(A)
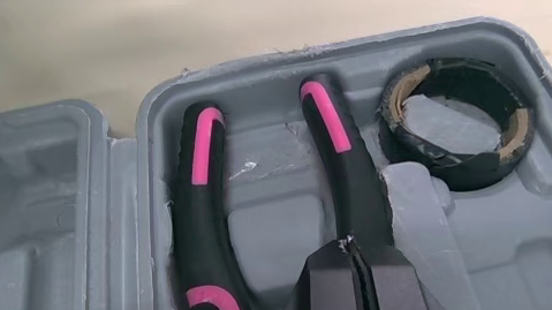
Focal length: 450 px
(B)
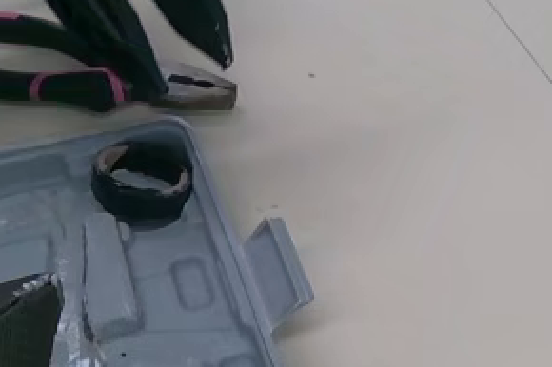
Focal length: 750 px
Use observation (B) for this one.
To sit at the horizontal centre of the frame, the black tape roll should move right.
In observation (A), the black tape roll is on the right.
